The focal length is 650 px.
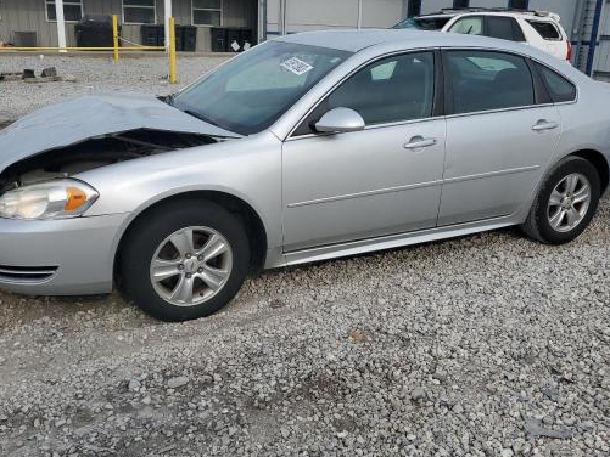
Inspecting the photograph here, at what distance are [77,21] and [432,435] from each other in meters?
24.3

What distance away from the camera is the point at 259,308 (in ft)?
12.6

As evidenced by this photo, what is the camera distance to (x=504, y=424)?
9.34 feet

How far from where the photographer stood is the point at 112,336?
3.47 meters

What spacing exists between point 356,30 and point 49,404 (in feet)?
10.7

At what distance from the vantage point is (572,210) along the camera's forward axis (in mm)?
4902

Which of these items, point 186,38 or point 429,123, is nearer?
point 429,123

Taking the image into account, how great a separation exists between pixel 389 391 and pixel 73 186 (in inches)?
72.5

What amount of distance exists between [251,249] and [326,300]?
57 cm

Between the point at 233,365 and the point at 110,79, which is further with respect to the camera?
the point at 110,79

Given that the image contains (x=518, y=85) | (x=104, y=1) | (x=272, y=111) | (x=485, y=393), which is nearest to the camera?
(x=485, y=393)

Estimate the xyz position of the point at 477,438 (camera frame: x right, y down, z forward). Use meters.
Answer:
(0.73, 0.88, 2.75)

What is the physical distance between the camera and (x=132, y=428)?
275 cm

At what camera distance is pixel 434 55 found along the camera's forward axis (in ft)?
13.9

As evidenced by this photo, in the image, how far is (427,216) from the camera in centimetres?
427

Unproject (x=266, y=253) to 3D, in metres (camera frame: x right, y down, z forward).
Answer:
(-0.23, 0.15, 3.79)

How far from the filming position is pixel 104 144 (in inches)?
147

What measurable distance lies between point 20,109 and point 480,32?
8.69 metres

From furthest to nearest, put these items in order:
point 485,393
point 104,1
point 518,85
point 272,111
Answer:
point 104,1
point 518,85
point 272,111
point 485,393

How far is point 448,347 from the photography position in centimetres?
347

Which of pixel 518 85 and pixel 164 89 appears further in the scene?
pixel 164 89

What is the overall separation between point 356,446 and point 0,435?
1.46 meters

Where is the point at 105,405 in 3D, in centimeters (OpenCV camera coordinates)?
(-89, 79, 290)
